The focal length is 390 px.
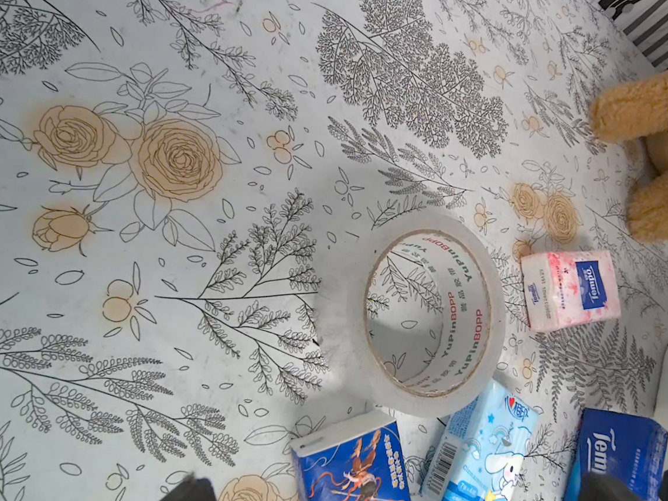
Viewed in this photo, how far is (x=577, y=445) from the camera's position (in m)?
0.273

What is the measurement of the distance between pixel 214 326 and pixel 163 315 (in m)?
0.023

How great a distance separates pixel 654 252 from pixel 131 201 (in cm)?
43.3

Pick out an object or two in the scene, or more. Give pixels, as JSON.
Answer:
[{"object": "translucent tape roll", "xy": [338, 329]}]

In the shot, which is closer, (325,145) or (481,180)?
(325,145)

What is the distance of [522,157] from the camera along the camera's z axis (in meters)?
0.301

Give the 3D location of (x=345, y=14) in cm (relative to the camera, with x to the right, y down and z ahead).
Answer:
(1.0, -14.0, 26.0)

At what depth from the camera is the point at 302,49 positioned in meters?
0.245

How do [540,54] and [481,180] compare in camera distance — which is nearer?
[481,180]

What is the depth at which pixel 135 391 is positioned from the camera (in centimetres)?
18.6

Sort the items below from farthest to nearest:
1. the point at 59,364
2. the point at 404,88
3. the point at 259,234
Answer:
the point at 404,88 → the point at 259,234 → the point at 59,364

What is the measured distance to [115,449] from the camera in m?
0.180

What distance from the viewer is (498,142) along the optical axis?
294mm

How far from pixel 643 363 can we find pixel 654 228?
114mm

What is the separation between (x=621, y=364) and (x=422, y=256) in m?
0.218

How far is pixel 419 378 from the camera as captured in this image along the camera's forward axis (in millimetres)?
231

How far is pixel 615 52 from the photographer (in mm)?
377

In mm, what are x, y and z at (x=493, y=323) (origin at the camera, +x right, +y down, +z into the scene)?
(90, 39, 210)
